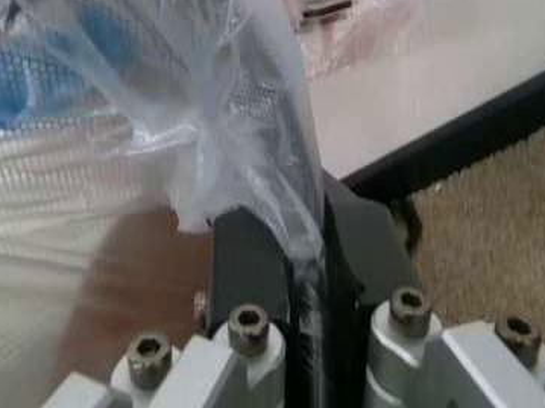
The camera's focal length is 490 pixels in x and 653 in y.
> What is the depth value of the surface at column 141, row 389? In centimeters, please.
8.1 cm.
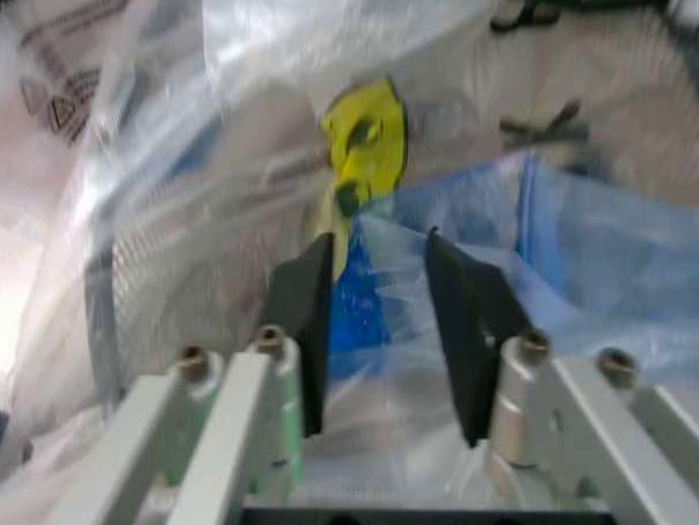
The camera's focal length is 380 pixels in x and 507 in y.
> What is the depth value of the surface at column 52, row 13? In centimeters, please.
25.7 cm.
